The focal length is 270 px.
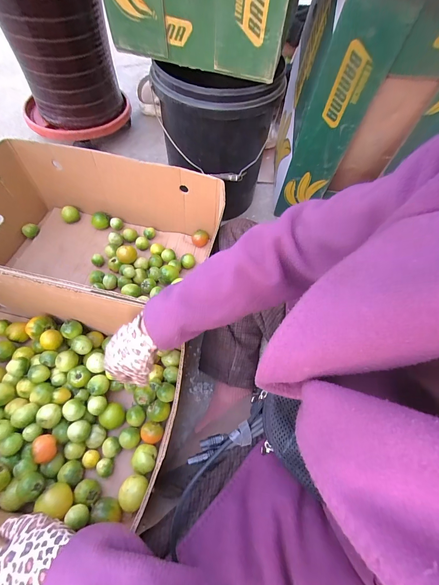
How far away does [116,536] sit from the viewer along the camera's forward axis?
25.8cm

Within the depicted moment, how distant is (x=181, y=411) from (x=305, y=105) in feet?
2.391

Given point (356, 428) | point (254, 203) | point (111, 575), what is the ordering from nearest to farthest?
1. point (356, 428)
2. point (111, 575)
3. point (254, 203)

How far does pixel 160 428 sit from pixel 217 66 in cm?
71.9

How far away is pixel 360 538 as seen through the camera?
0.428ft

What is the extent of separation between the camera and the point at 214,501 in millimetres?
350

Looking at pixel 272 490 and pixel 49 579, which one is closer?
pixel 49 579

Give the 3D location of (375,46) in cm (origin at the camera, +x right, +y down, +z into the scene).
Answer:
(26.7, -42.1, 46.8)

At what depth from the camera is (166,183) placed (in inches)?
25.52

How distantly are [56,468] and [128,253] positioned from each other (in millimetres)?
453

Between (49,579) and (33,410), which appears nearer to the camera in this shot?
(49,579)

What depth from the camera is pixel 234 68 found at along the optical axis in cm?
56.5

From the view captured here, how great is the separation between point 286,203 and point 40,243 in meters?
0.696

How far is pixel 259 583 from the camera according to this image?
286 millimetres

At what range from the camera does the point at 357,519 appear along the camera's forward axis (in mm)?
134

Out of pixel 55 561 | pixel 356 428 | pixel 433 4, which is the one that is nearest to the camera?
pixel 356 428

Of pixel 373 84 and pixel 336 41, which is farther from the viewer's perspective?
pixel 373 84

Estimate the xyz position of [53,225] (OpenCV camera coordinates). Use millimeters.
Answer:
(-455, -184, 746)

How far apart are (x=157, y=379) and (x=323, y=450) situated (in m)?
0.419

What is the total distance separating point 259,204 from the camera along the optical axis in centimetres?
89.0

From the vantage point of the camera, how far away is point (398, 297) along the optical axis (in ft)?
0.458

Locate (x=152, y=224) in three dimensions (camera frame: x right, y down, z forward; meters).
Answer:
(-0.192, -0.194, 0.781)

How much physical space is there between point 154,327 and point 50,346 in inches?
12.51
